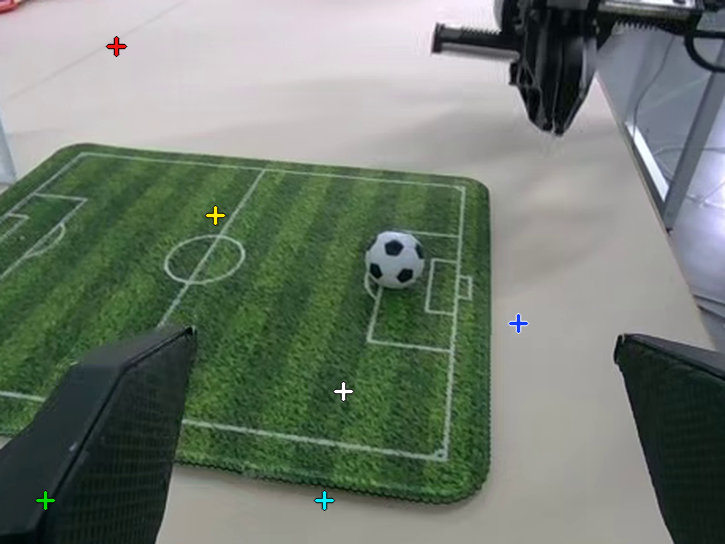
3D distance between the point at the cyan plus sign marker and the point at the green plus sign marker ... 5 inches.
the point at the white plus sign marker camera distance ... 8 inches.
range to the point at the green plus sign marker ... 2 inches.
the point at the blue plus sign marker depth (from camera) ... 9 inches.
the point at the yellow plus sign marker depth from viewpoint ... 12 inches.
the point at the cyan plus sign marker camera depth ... 7 inches.
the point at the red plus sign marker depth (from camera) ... 21 inches.
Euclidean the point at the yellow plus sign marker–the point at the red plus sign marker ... 13 inches.
